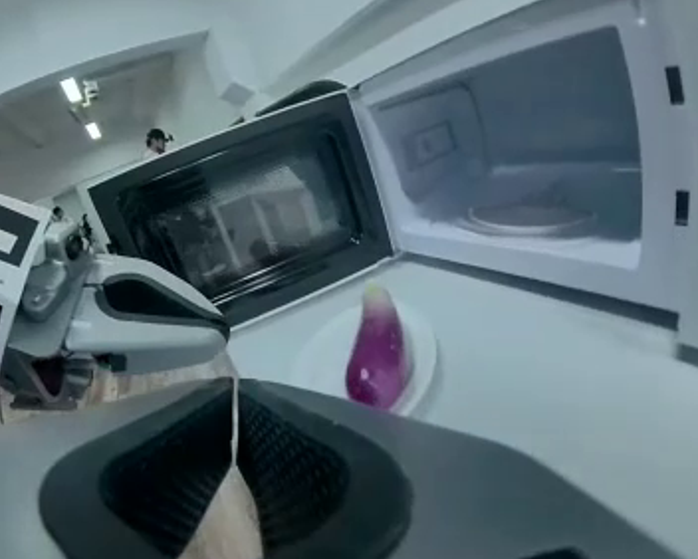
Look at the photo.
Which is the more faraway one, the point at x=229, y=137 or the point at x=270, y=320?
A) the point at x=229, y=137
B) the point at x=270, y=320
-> B
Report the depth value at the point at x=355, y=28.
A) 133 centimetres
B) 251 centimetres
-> A
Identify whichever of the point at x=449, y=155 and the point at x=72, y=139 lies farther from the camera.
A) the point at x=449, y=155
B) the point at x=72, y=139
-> B
